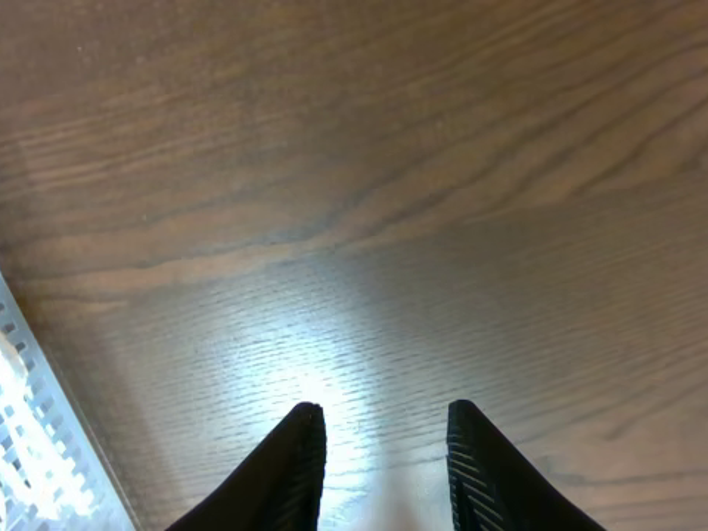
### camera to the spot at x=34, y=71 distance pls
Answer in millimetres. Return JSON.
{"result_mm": 273}

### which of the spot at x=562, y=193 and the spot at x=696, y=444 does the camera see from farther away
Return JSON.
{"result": "spot at x=696, y=444"}

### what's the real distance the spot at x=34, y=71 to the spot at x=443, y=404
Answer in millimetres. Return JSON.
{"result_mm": 318}

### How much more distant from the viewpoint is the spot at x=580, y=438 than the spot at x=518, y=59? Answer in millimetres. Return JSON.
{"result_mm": 70}

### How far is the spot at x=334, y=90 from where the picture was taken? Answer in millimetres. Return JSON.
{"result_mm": 269}

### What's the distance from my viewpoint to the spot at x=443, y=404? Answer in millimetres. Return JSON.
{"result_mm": 325}

